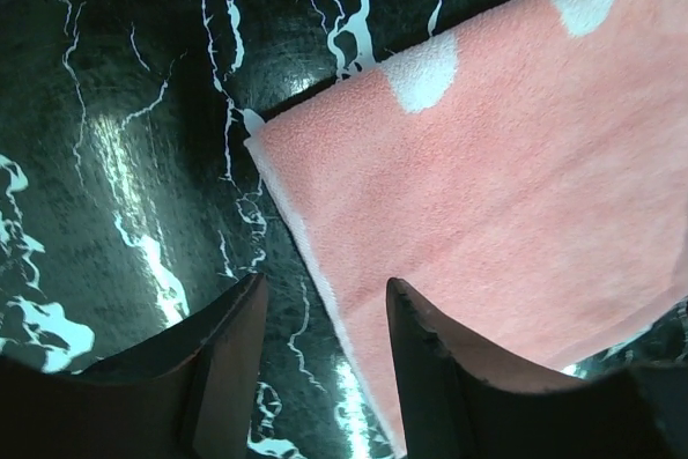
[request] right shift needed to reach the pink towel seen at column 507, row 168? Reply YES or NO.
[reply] YES.
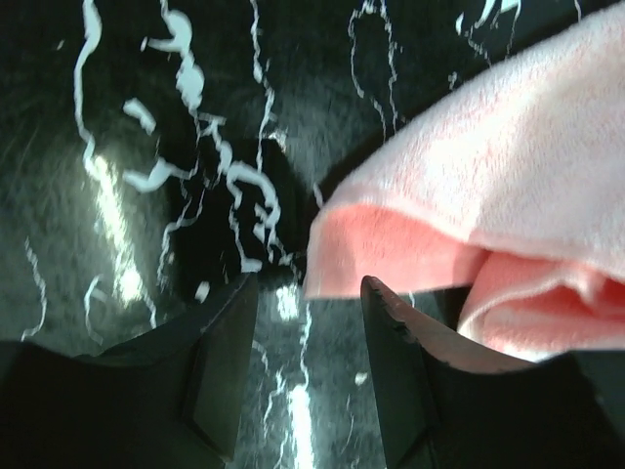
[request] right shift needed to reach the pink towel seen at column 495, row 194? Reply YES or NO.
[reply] YES.
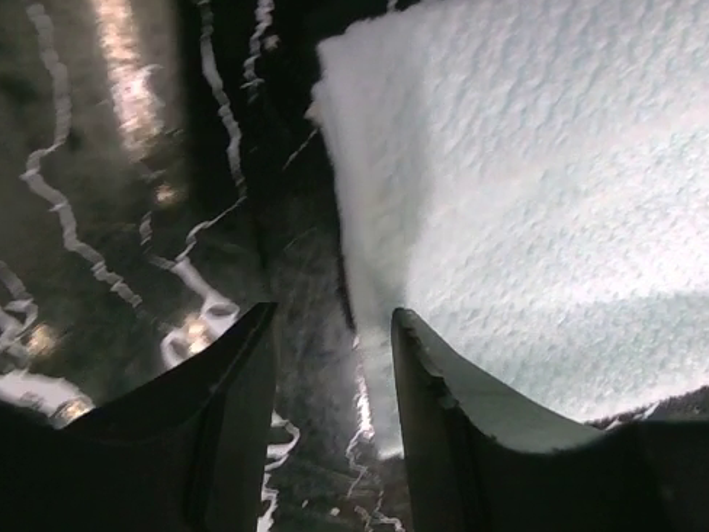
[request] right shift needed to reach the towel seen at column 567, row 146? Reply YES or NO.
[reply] YES.
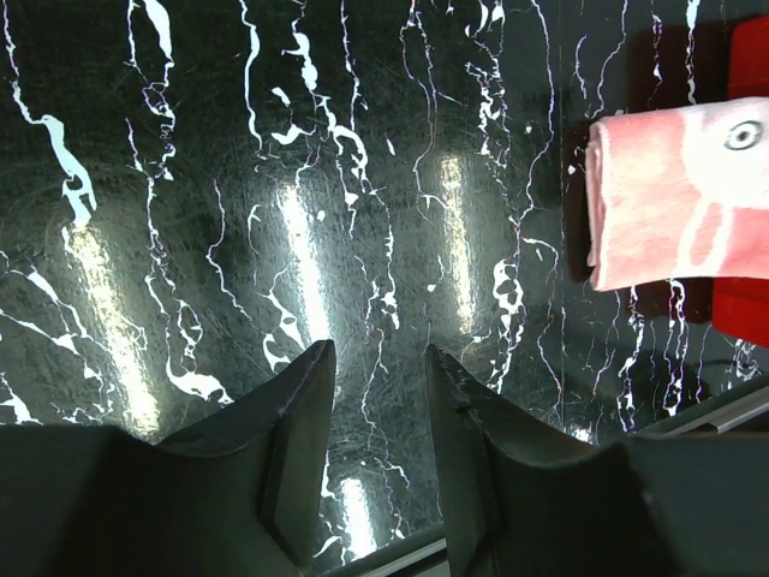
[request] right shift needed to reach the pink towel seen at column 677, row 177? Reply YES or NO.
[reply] YES.
